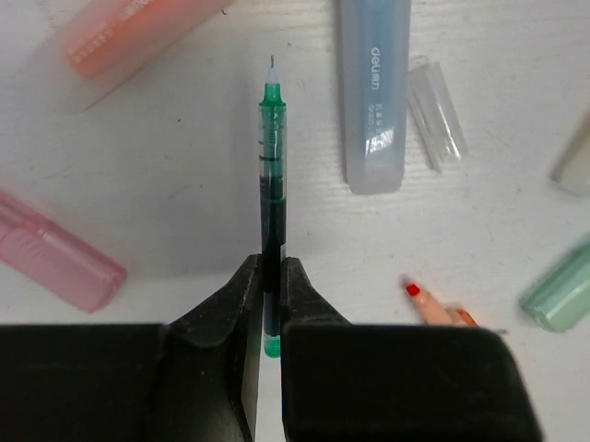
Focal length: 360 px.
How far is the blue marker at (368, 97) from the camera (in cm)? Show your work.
True size ~ 2.5 cm
Edge pixels: (340, 97), (407, 97)
Size in the image = 407 - 340 = 67 px
Distance = focal length * true size / size in the image = 360 * 2.5 / 67 = 13.4 cm
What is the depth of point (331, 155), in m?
0.153
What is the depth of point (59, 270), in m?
0.156
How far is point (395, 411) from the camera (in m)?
0.029
